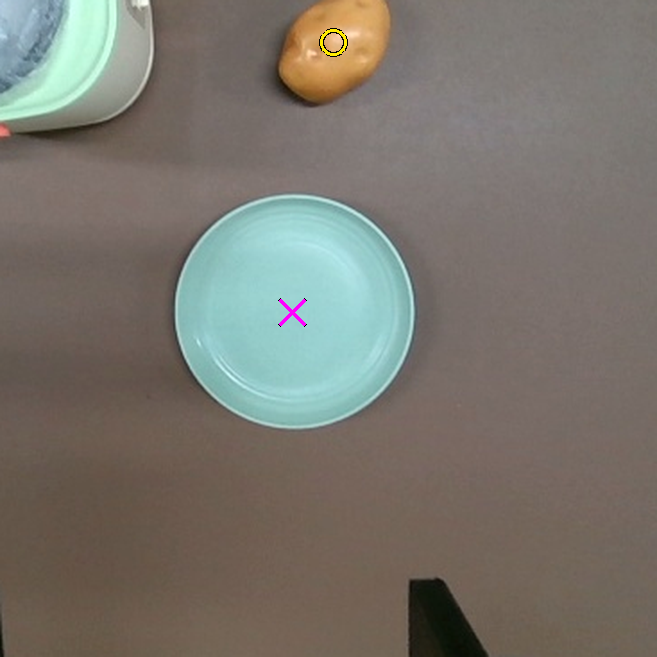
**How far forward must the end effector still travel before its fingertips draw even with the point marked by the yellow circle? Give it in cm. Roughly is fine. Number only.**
37

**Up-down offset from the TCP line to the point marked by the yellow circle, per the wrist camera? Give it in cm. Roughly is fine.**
up by 22

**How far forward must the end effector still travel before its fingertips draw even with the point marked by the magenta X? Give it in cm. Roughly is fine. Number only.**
44

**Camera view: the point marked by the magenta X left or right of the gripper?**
right

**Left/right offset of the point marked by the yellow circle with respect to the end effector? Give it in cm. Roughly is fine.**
right by 6

